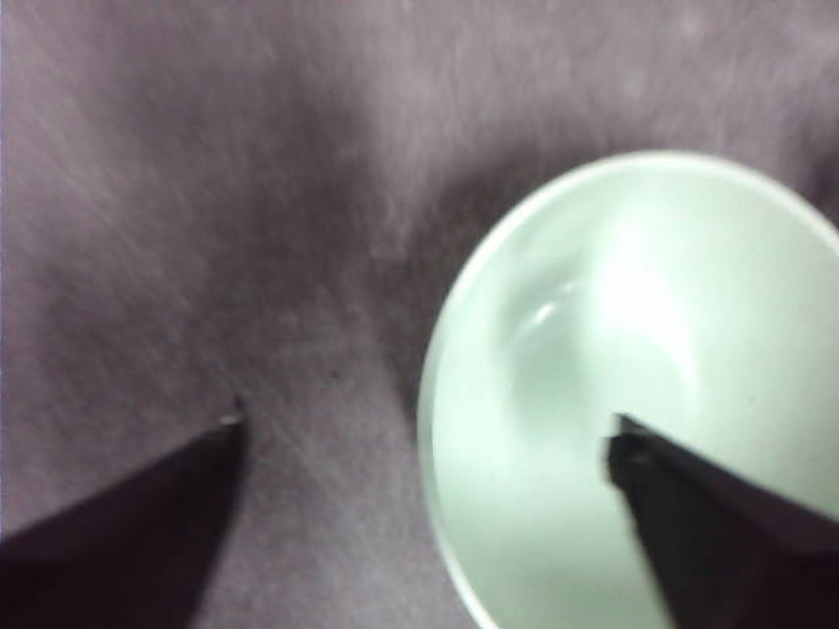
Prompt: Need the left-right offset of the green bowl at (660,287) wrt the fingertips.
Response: 0.08 meters to the right.

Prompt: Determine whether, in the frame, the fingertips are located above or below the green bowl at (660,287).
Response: Below.

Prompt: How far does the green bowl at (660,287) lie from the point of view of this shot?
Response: 0.20 meters.

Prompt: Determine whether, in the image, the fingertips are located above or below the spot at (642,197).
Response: Below.

